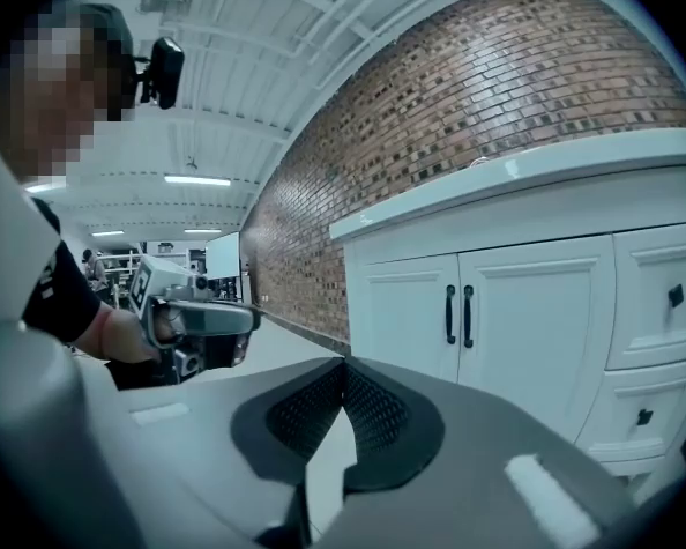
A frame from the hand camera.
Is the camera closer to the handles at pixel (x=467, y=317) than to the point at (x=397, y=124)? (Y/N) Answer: Y
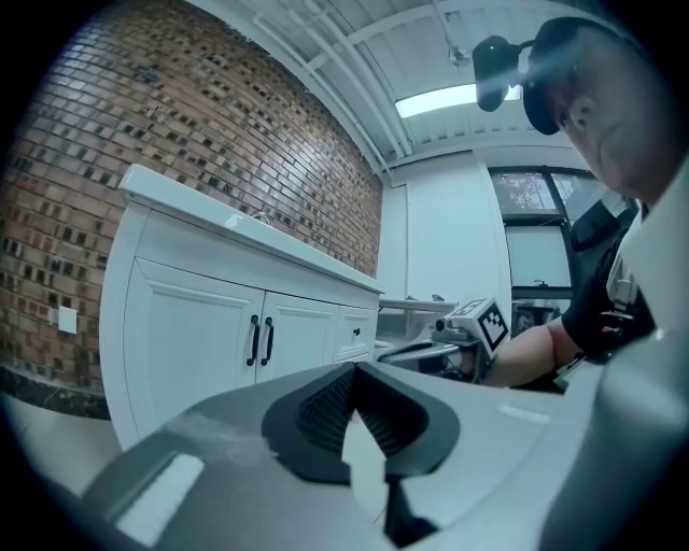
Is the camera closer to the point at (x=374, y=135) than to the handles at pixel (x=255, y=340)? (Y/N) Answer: N
